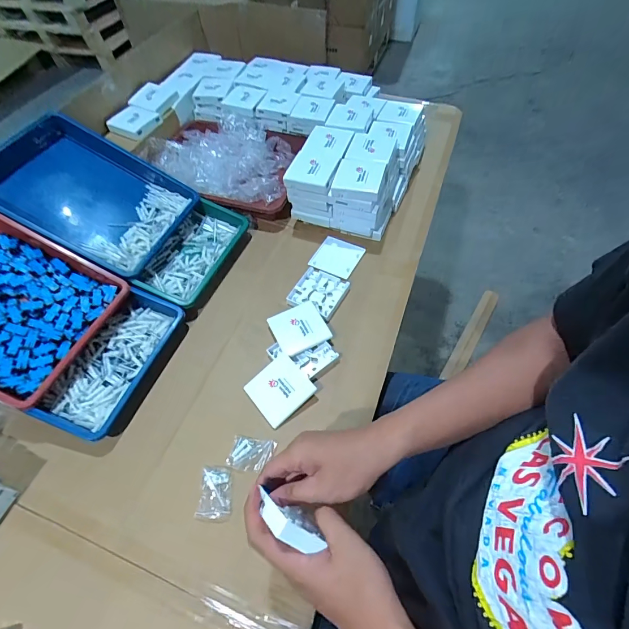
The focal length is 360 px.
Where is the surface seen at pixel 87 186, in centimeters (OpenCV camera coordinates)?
(-42.1, -23.6, 66.7)

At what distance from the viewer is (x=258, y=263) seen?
0.716 metres

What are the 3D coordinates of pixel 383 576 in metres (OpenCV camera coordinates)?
(0.061, 0.229, 0.316)

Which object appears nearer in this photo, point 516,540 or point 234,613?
point 516,540

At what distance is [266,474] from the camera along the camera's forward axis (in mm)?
382

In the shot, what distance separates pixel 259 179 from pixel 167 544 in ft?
2.253

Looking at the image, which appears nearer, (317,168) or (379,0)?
(317,168)

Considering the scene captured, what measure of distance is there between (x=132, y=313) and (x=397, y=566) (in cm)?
53.6

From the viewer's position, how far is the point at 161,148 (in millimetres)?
758

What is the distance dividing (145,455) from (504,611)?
0.467 meters

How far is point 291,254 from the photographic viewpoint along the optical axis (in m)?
0.729

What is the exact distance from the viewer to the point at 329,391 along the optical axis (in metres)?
0.553

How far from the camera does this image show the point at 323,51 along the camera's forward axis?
38.43 inches

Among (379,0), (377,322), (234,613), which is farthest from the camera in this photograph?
(379,0)

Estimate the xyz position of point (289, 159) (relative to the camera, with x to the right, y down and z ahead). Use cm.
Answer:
(-5.7, -36.1, 83.8)

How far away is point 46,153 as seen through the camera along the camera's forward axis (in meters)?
0.663

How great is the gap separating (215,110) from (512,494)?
905 millimetres

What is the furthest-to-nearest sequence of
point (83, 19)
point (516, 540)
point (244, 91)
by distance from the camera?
point (83, 19) > point (244, 91) > point (516, 540)

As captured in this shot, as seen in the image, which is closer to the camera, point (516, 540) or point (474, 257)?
point (516, 540)

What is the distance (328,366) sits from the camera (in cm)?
57.3

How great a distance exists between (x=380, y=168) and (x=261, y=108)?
330mm

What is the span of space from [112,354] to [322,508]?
427 millimetres

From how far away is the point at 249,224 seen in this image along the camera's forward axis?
2.440 feet
